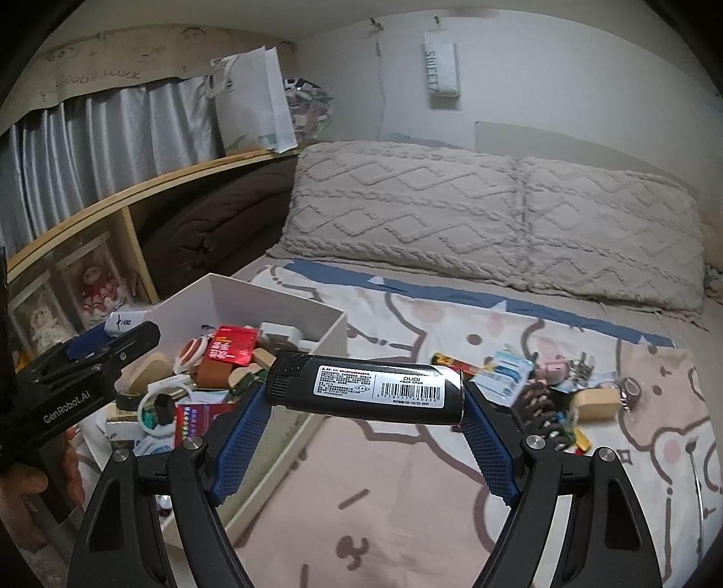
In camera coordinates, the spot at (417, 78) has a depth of 83.0 centimeters.
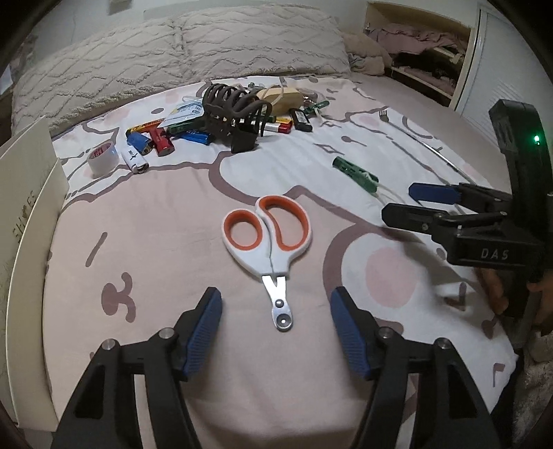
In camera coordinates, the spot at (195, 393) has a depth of 8.3 centimeters.
